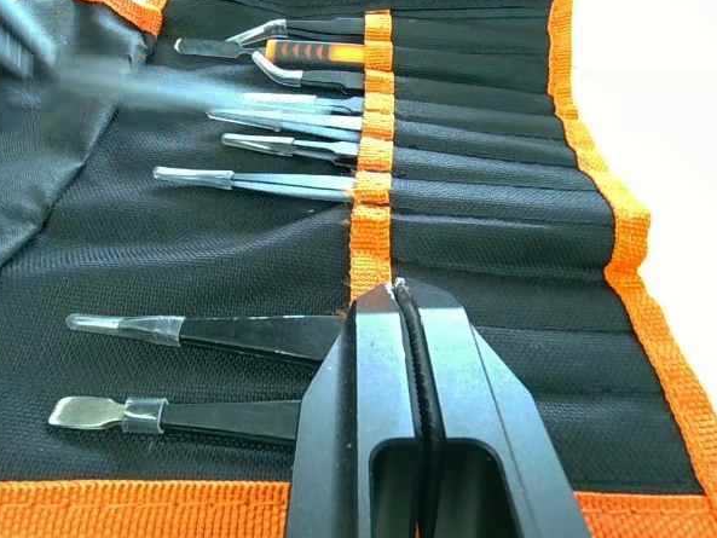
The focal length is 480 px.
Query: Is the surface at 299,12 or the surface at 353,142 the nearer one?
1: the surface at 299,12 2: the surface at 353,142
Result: 2
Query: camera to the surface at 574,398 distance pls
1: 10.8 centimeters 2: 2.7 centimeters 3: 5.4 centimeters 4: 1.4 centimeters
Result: 1
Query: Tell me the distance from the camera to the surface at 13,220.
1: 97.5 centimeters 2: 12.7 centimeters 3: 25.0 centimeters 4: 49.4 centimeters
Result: 2
